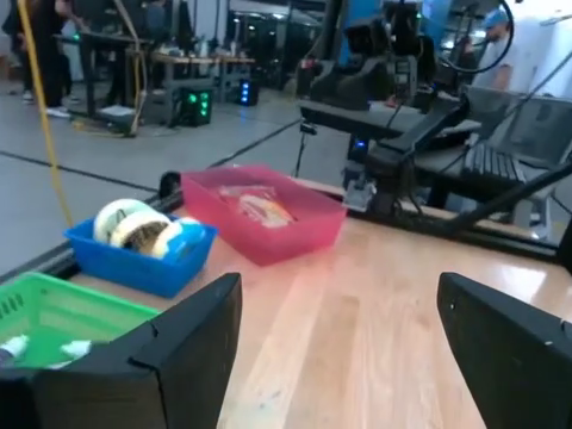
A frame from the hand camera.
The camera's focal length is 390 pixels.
1. Point <2, 229> and point <343, 267>: which is further from the camera?
A: point <2, 229>
B: point <343, 267>
A
2. Point <298, 329> and point <355, 48>: which is further from the camera?
A: point <298, 329>
B: point <355, 48>
B
3. Point <431, 292> and point <224, 161>: which is further from the camera?
A: point <224, 161>
B: point <431, 292>
A
